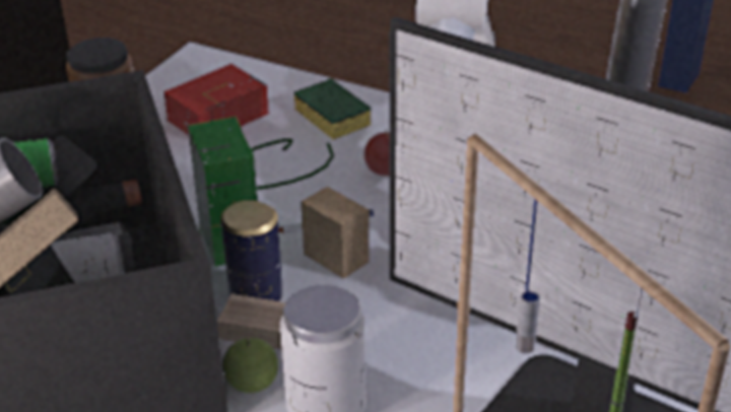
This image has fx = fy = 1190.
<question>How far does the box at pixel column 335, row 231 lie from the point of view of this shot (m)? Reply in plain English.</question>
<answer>Maybe 1.43 m.</answer>
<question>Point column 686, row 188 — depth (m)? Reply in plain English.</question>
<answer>The camera is 1.02 m from point column 686, row 188.</answer>
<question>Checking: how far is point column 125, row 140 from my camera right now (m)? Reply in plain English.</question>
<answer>That's 1.48 m.</answer>
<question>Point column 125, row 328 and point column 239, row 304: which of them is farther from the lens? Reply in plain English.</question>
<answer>Point column 239, row 304 is deeper.</answer>
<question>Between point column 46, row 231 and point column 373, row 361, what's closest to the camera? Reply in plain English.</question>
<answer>Point column 46, row 231 sits closer.</answer>
